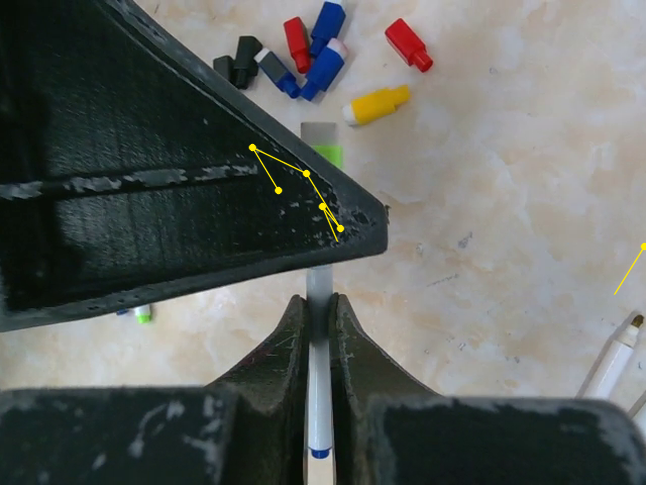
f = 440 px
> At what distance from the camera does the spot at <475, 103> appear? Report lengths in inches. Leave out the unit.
9.7
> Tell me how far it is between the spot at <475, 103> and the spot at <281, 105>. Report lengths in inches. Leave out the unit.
4.9
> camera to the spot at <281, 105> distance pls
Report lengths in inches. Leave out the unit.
11.4
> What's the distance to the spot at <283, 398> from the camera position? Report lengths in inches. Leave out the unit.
2.6
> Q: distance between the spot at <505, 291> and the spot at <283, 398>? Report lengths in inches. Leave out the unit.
7.6
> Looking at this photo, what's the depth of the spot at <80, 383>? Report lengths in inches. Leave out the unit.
12.7
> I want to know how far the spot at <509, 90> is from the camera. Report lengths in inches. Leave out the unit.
9.5
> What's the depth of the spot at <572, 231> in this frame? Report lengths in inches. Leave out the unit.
8.7
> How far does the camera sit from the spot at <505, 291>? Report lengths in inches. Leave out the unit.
9.0
